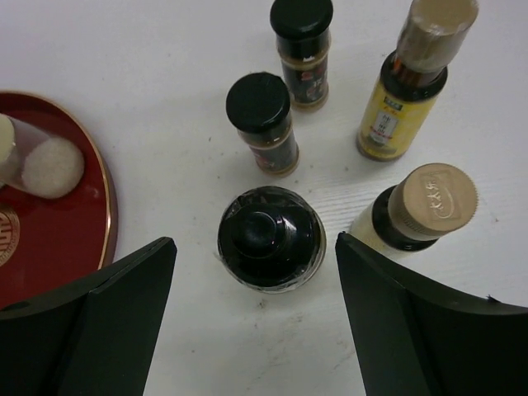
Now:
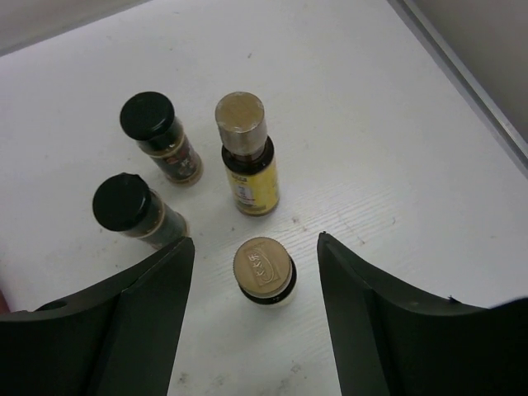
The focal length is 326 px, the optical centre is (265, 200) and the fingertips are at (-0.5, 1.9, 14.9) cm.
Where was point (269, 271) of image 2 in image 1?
[447, 205]
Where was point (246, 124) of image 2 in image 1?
[450, 25]
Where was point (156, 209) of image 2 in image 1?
[286, 123]
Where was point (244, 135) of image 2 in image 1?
[440, 41]
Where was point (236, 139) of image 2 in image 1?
[427, 44]
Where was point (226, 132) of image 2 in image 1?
[420, 32]
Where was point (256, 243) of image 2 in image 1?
[436, 170]
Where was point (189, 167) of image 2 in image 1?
[318, 90]
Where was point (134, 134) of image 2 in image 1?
[280, 30]
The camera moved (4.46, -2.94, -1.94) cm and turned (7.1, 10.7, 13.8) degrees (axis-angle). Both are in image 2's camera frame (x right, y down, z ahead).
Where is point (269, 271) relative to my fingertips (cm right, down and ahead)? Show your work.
In image 1: (447, 205)
Lens distortion: small
Without the rotation = (447, 205) rotated by (-7.1, -10.7, -13.8) degrees = (376, 210)
Disparity in x = 376 − 269 = 107 px
Pixels from centre = 376 − 265 = 111 px
Depth = (focal length × move right − pixels from centre × move ahead) ÷ disparity = (326 × 4.46 − 111 × (-1.94)) ÷ 107 = (1453.96 − (-215.34)) ÷ 107 = 1669.3 ÷ 107 = 15.6 cm
Right of the camera = (x − centre x) × depth ÷ focal length = (269 − 265) × 15.6 ÷ 326 = 0.2 cm
Down from the camera = (y − centre y) × depth ÷ focal length = (271 − 200) × 15.6 ÷ 326 = 3.4 cm
From the fingertips = (right, down, depth) − fingertips = (0.2, 3.4, 15.6) − (-0.5, 1.9, 14.9) = (0.7, 1.5, 0.7) cm
Would closing now pinch that exact spot? maybe
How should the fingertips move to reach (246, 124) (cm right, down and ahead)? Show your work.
In image 1: (450, 25)
Lens distortion: small
Without the rotation = (450, 25) rotated by (-7.1, -10.7, -13.8) degrees = (333, 57)
Disparity in x = 333 − 246 = 87 px
Pixels from centre = 333 − 265 = 68 px
Depth = (focal length × move right − pixels from centre × move ahead) ÷ disparity = (326 × 4.46 − 68 × (-1.94)) ÷ 87 = (1453.96 − (-131.92)) ÷ 87 = 1585.88 ÷ 87 = 18.2 cm
Right of the camera = (x − centre x) × depth ÷ focal length = (246 − 265) × 18.2 ÷ 326 = -1.1 cm
Down from the camera = (y − centre y) × depth ÷ focal length = (124 − 200) × 18.2 ÷ 326 = -4.2 cm
From the fingertips = (right, down, depth) − fingertips = (-1.1, -4.2, 18.2) − (-0.5, 1.9, 14.9) = (-0.6, -6.1, 3.3) cm
Would closing now pinch that exact spot? no
